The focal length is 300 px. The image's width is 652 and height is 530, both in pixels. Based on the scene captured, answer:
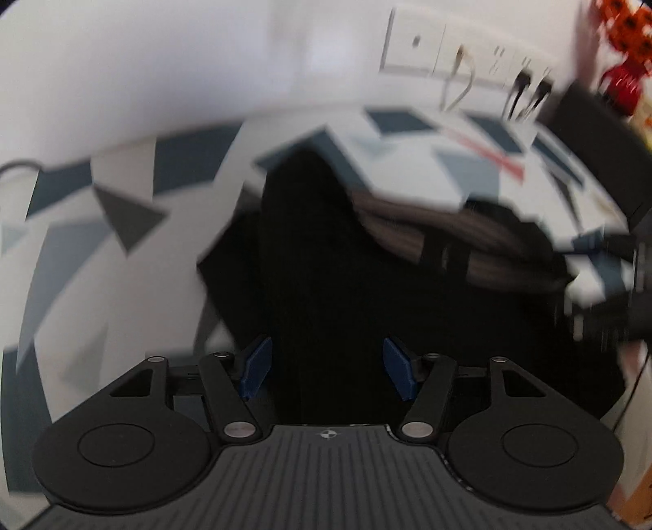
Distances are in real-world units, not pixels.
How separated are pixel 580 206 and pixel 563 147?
0.22m

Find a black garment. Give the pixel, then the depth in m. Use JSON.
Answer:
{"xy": [346, 265], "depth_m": 0.187}

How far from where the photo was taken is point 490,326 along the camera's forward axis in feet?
0.61

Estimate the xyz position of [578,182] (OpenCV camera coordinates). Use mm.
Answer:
(434, -148, 374)

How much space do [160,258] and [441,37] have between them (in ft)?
1.42

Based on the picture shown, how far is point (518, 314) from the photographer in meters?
0.20

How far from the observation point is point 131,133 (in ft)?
0.93

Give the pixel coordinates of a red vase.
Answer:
(620,82)

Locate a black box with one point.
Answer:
(591, 118)

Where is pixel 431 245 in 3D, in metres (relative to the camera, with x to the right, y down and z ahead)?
(0.076, -0.017, 0.210)

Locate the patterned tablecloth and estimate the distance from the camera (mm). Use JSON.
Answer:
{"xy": [122, 285], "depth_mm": 194}

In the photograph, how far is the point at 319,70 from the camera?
31.6cm

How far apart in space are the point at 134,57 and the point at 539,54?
2.090 feet

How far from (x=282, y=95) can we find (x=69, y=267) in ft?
0.99

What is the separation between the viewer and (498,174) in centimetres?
32.8

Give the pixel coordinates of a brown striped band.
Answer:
(468, 226)

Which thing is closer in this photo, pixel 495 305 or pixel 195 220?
pixel 495 305

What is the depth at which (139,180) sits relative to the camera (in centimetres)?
25.7

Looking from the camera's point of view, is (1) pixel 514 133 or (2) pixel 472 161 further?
(1) pixel 514 133

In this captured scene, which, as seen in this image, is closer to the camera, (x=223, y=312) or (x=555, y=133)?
(x=223, y=312)

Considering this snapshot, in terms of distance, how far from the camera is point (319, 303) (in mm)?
168

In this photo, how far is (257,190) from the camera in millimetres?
260
